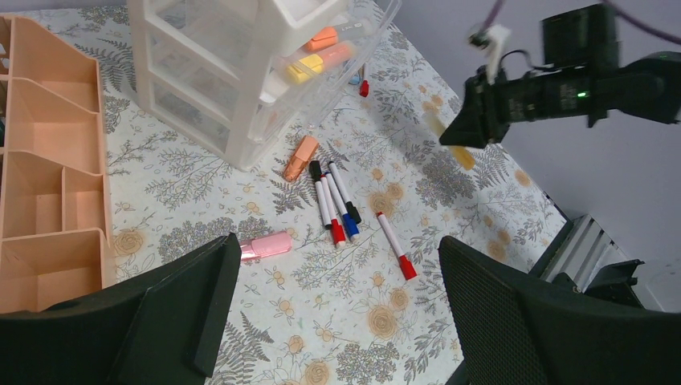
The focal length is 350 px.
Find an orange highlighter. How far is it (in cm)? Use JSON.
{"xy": [332, 56], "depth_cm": 39.9}
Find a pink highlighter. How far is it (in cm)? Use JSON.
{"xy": [271, 245], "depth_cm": 41.5}
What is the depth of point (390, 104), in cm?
65.6
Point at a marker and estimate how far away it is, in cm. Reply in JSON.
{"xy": [405, 264], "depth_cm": 48.4}
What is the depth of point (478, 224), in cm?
59.4
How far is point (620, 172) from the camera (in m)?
0.68
